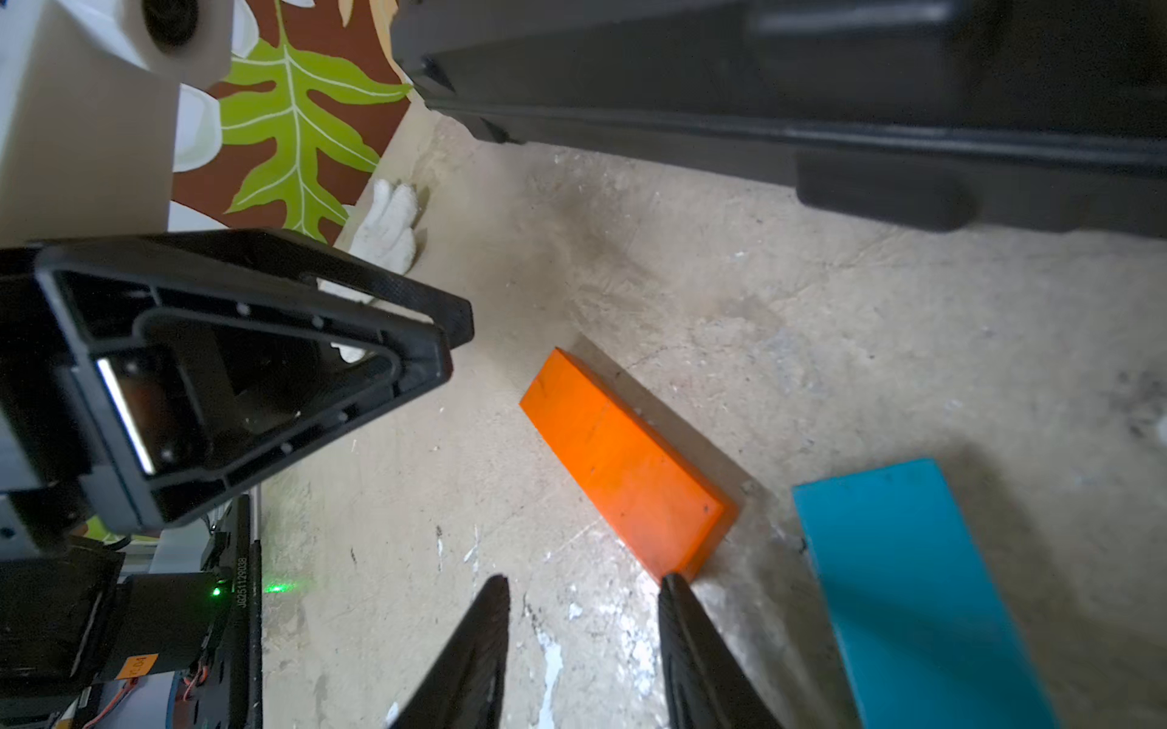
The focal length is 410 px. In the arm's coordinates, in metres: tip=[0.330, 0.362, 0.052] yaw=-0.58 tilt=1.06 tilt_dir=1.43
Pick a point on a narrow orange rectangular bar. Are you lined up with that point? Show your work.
Narrow orange rectangular bar: pixel (670, 514)
Where the gripper would land if lowered vertically: (667, 592)
Gap right in the picture ≈ 0.010 m
Gap up in the picture ≈ 0.019 m
Picture right, in the arm's axes = (cos(yaw), sin(yaw)) = (cos(-0.58), sin(-0.58)) = (0.836, -0.548)
Picture up, in the arm's axes = (-sin(yaw), cos(yaw)) = (0.548, 0.836)
Move = gap right × picture right + gap up × picture up = 0.010 × (0.836, -0.548) + 0.019 × (0.548, 0.836) = (0.019, 0.010) m
Target = tip + move = (0.330, 0.362) + (0.019, 0.010) = (0.349, 0.372) m
Length of the move = √(0.019² + 0.010²) = 0.021 m
Lined up (within 0.02 m)? 0.021 ≥ 0.02, so no
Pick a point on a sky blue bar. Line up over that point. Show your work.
Sky blue bar: pixel (938, 664)
Where the gripper would land if lowered vertically: (667, 592)
Gap right in the picture ≈ 0.063 m
Gap up in the picture ≈ -0.010 m
Picture right, in the arm's axes = (cos(yaw), sin(yaw)) = (cos(-0.58), sin(-0.58)) = (0.836, -0.548)
Picture up, in the arm's axes = (-sin(yaw), cos(yaw)) = (0.548, 0.836)
Move = gap right × picture right + gap up × picture up = 0.063 × (0.836, -0.548) + (-0.010) × (0.548, 0.836) = (0.047, -0.043) m
Target = tip + move = (0.330, 0.362) + (0.047, -0.043) = (0.377, 0.319) m
Length of the move = √(0.047² + (-0.043)²) = 0.064 m
Lined up before the move (within 0.02 m)? 0.064 ≥ 0.02, so no
